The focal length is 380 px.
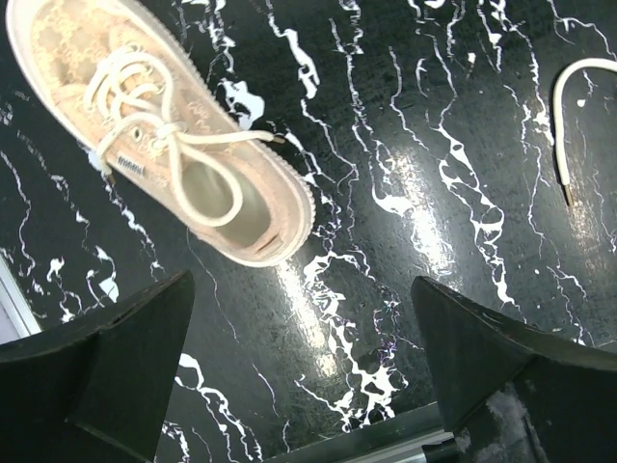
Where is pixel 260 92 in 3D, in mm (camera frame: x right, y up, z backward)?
(-37, 109, -286)

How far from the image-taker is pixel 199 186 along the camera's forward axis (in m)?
0.216

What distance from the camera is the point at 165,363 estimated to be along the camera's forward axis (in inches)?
4.67

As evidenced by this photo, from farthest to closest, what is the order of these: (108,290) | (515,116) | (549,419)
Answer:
(108,290) → (515,116) → (549,419)

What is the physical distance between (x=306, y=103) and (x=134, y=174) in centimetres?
13.4

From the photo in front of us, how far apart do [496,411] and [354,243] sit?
225 mm

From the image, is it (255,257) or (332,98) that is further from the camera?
(332,98)

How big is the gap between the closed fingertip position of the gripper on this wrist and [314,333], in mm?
179

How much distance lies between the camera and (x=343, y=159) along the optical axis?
11.52 inches

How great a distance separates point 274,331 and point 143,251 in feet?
0.418

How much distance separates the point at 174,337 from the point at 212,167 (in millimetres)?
112

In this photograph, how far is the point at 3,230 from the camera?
12.20 inches

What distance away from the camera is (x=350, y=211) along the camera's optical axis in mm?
299

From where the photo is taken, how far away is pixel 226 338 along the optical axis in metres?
0.320

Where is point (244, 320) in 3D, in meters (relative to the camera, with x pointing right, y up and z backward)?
(-0.055, -0.072, -0.317)

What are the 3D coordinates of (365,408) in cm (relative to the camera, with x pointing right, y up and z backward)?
(4.9, -15.2, -32.7)

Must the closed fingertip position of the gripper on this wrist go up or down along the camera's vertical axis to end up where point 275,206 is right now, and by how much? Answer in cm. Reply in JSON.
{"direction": "up", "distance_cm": 3.6}

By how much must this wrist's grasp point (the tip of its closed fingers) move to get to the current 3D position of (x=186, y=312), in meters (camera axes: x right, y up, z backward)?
(-0.044, -0.009, 0.010)

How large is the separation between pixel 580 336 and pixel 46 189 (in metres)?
0.458

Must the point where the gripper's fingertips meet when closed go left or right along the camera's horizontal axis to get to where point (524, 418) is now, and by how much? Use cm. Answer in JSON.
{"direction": "right", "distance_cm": 4.3}

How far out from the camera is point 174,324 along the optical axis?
0.415ft

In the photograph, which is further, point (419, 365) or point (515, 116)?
point (419, 365)

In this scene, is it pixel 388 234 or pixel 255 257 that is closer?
pixel 255 257

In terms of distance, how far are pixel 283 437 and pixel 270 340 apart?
9.4 cm

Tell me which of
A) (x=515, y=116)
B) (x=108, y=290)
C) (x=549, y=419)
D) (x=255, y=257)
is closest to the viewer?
(x=549, y=419)

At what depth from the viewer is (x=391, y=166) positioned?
293 mm

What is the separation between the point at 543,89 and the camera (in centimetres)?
28.0
